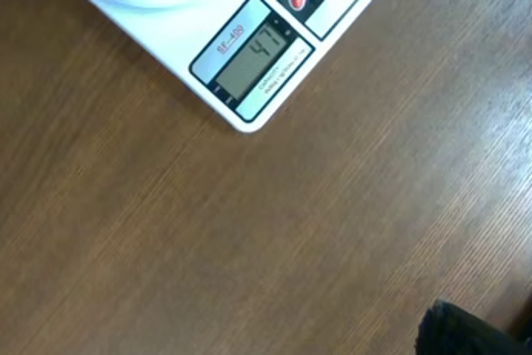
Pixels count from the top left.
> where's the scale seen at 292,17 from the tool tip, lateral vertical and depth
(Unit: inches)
right by 2.6, up by 0.2, forward by 10.4
